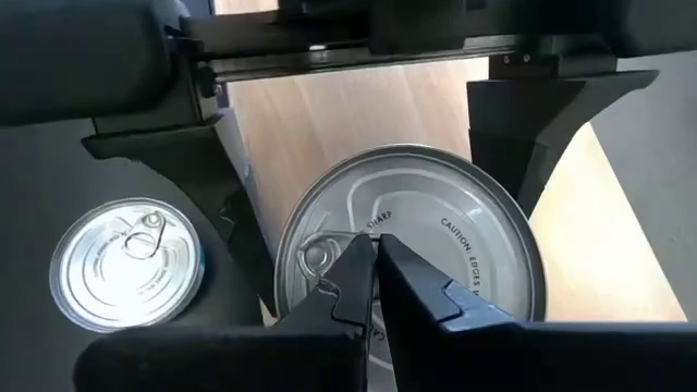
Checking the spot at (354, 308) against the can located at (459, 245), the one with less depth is the spot at (354, 308).
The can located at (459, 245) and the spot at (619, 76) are 6.9 cm apart.
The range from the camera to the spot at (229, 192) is 10.1 cm.
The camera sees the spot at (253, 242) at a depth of 11.4 cm.
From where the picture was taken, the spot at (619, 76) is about 10.5 cm away.
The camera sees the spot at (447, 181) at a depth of 12.0 cm.
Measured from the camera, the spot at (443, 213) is 11.8 cm away.
